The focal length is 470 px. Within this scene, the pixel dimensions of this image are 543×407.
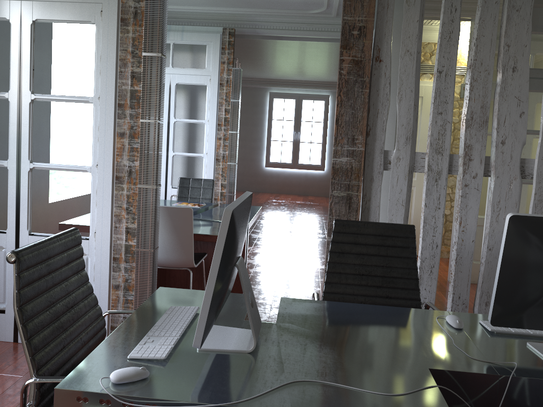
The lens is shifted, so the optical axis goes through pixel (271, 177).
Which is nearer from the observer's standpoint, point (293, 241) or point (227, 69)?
point (227, 69)

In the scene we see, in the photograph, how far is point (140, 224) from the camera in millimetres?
2893

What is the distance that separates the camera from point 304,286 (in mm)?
4619

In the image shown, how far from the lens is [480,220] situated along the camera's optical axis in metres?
5.00

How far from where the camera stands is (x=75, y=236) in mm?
1819

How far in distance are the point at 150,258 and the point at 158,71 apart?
3.74 feet

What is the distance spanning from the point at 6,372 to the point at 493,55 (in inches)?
130

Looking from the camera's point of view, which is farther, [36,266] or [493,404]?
[36,266]

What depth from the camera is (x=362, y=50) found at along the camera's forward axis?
263cm

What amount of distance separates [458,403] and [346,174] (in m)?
1.43

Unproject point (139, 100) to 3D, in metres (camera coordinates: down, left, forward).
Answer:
(-0.47, 0.80, 2.85)

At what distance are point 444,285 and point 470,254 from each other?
243 cm

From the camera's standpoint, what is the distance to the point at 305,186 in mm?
12520

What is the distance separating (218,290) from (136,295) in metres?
1.75

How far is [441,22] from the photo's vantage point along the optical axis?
2629 millimetres

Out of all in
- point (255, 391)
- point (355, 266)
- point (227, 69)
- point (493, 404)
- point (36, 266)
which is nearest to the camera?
point (255, 391)

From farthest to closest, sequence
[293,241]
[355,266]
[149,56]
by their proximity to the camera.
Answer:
[293,241] > [149,56] > [355,266]

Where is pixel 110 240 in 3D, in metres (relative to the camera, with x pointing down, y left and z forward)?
(0.40, 1.01, 2.95)

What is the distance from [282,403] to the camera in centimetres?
122

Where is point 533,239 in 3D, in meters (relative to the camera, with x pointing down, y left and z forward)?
(0.21, -0.87, 1.56)

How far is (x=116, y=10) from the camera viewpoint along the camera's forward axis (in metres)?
2.83

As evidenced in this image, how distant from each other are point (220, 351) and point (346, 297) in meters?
1.01

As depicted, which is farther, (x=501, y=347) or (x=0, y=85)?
(x=0, y=85)
